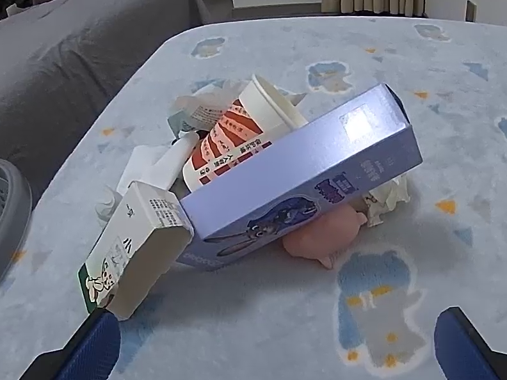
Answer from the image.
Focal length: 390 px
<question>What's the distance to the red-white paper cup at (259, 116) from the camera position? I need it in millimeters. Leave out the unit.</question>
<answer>228</answer>
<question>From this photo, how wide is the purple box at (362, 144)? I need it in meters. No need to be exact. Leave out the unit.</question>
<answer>0.05</answer>
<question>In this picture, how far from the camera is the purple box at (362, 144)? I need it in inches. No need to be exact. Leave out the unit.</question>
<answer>7</answer>
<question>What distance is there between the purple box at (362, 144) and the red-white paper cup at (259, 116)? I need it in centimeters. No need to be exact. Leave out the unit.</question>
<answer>7</answer>
